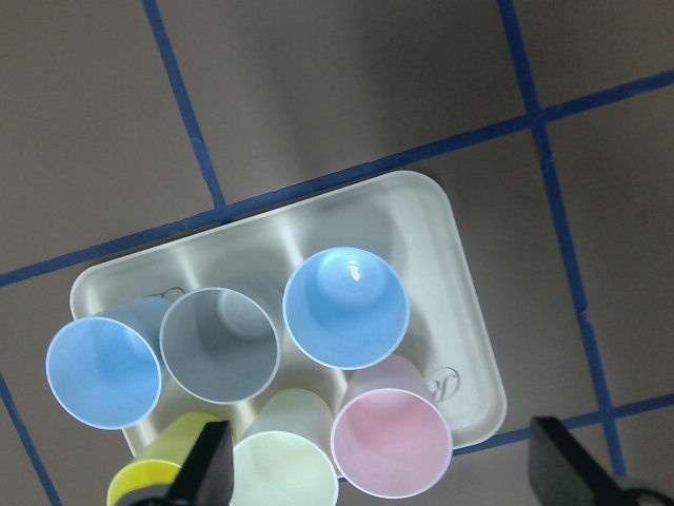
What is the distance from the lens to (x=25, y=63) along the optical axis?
1.198 feet

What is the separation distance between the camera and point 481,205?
14.30 inches

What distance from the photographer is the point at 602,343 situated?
0.378m

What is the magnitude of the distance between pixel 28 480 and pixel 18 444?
36 millimetres

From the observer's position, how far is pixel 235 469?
1.113ft

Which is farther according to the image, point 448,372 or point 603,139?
point 448,372

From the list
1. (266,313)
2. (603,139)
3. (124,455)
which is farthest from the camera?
(124,455)

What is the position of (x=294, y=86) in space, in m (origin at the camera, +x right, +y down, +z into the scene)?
(-0.033, -0.122, 0.356)

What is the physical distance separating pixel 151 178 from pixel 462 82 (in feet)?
0.797

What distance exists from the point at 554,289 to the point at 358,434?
18.3cm

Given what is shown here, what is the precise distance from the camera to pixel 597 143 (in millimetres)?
350

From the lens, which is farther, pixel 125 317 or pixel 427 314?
pixel 427 314

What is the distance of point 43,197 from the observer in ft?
1.259

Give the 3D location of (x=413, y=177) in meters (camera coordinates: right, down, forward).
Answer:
(0.054, -0.057, 0.357)

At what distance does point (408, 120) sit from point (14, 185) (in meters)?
0.310

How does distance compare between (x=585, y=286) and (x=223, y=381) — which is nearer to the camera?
(x=223, y=381)

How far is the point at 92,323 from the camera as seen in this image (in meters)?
0.328

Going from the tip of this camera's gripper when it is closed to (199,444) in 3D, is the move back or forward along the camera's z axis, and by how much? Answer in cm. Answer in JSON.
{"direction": "back", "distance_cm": 3.0}

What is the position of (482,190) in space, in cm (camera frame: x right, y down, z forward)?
(10.6, -4.8, 36.1)

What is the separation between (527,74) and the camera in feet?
1.127

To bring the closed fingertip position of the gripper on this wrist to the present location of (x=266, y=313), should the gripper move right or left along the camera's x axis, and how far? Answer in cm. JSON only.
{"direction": "left", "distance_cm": 5.7}

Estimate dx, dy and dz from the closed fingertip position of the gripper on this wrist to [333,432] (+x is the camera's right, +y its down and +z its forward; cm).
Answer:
(-1.7, 5.4, 14.5)

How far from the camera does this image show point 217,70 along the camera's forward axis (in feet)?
1.172

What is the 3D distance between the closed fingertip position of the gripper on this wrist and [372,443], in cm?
20.7

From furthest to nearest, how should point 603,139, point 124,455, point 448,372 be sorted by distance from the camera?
point 124,455 > point 448,372 > point 603,139

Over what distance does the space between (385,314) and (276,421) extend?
0.104m
